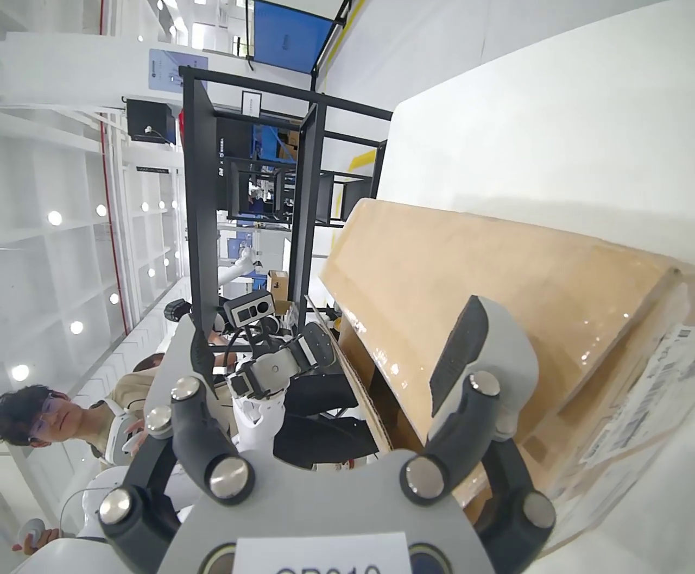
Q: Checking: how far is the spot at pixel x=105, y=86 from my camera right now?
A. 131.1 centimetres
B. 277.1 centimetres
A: B
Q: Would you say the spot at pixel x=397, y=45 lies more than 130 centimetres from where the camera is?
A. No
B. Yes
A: B
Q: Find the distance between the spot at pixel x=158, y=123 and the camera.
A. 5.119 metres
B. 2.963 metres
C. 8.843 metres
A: B
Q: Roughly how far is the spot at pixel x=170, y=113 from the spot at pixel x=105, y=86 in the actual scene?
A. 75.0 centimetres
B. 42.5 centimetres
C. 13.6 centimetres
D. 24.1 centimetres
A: A
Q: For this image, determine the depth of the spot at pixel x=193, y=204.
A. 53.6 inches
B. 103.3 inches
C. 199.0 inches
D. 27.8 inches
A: D
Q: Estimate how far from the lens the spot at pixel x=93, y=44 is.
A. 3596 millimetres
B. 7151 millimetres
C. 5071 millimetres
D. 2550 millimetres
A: D
